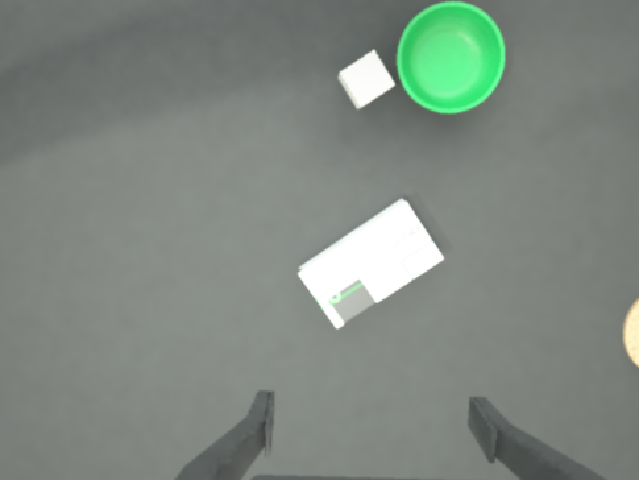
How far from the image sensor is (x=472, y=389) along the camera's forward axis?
48.8cm

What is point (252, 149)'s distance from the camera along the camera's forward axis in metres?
0.45

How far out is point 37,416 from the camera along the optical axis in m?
0.48

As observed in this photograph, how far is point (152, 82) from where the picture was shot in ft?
1.42

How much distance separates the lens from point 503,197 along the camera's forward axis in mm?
457

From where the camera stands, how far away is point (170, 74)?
1.420 ft

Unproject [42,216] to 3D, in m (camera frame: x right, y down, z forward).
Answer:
(-0.239, -0.020, 0.452)

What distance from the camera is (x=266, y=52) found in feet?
1.42

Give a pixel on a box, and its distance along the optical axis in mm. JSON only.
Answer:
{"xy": [369, 263], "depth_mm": 442}

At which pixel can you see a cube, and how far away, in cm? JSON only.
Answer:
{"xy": [365, 79], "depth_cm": 40.7}

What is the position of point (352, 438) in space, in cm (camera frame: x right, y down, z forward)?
(3.0, 18.2, 49.4)

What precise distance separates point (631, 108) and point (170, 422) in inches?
19.15

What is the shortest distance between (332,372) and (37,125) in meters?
0.33

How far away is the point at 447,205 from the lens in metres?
0.46

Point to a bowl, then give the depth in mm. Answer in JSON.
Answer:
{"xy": [451, 57], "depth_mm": 431}
